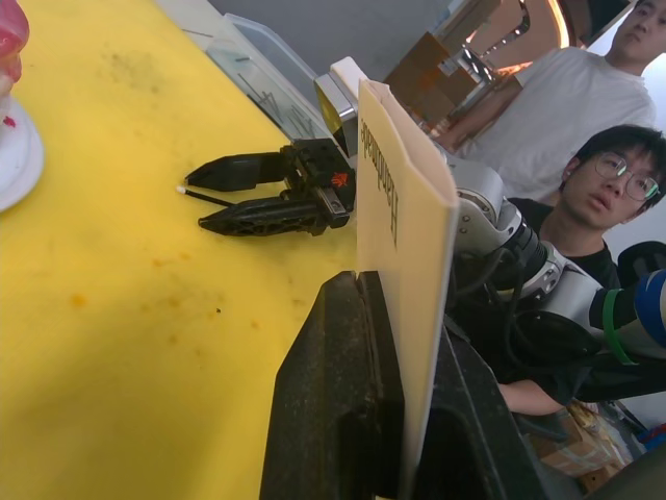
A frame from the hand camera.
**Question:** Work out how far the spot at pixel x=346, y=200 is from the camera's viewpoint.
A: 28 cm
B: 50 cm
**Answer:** A

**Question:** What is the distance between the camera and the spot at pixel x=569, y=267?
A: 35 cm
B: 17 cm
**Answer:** A

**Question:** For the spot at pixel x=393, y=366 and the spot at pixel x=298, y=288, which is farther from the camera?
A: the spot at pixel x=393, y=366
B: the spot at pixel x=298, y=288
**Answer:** B

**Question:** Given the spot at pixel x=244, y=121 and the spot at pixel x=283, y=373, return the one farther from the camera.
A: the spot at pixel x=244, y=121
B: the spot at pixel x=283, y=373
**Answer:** A

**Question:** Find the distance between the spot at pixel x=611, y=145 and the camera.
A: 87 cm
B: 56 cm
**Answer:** A

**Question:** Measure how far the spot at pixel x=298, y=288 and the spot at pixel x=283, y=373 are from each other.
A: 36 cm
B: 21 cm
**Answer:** B

